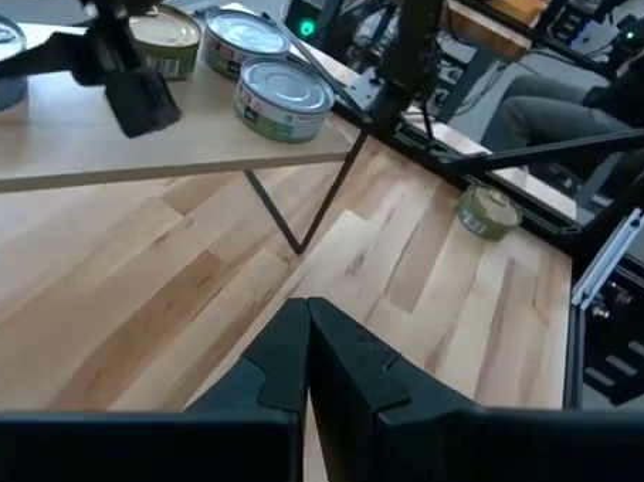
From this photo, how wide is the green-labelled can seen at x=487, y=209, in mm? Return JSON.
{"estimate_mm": 82}

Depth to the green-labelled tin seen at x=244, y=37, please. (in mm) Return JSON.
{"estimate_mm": 427}

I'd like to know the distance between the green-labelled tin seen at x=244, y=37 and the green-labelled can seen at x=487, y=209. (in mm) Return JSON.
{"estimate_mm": 430}

